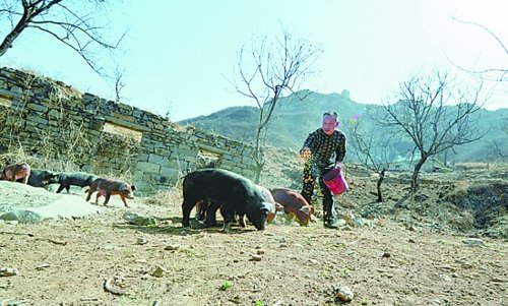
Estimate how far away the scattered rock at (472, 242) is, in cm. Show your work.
Edges: (462, 241), (484, 242)
Actual size ≈ 30.8 cm
Size in the image = √((484 - 462)² + (242 - 241)²) = 22 px
Focal length ≈ 390 px
Depth = focal length · actual size / size in the image = 390 · 30.8 / 22 = 546.0 cm
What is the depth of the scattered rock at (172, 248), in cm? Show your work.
Edges: (164, 247), (179, 247)
Actual size ≈ 13.2 cm
Size in the image = 179 - 164 = 15 px
Depth = focal length · actual size / size in the image = 390 · 13.2 / 15 = 343.2 cm
